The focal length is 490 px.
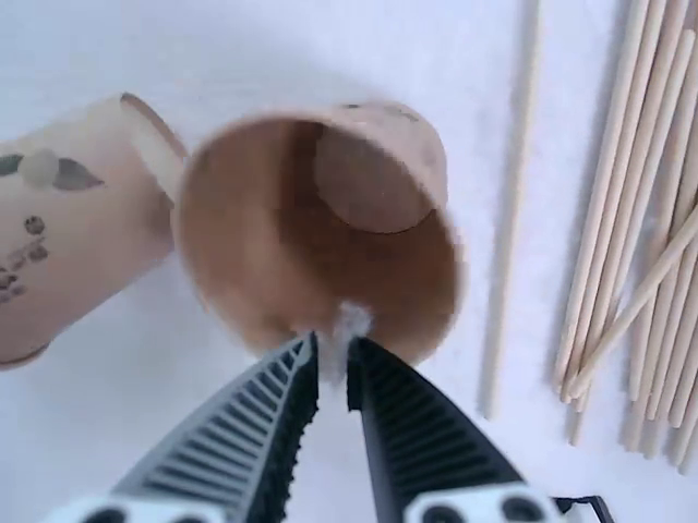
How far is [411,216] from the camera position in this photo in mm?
206

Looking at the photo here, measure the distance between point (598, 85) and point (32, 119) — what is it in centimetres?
22.0

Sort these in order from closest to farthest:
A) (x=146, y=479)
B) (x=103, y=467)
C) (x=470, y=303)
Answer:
(x=146, y=479), (x=470, y=303), (x=103, y=467)

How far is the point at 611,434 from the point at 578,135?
0.15 metres

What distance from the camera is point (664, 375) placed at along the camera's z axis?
0.761 feet

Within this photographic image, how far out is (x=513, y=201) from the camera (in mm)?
203

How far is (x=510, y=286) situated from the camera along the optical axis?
21.8cm

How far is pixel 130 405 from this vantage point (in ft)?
0.81

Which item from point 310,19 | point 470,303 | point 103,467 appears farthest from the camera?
point 103,467

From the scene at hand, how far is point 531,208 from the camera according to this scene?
0.20m

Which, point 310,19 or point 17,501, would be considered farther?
point 17,501

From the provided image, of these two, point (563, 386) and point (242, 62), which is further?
point (563, 386)

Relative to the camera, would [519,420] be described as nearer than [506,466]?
No

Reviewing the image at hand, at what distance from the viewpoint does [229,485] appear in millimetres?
83

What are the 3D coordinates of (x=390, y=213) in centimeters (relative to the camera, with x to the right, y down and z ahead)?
(1.7, -2.1, 20.6)

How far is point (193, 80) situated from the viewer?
18.7 cm

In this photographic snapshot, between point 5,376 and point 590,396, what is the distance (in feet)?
0.93

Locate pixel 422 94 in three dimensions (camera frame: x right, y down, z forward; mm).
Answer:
(28, -65, 188)

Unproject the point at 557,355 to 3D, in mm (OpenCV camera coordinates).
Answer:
(97, 43, 230)

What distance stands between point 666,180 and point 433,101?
9.9 cm

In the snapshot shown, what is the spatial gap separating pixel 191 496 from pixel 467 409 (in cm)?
18.6

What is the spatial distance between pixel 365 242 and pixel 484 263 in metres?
0.05

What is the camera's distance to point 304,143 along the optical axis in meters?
0.19
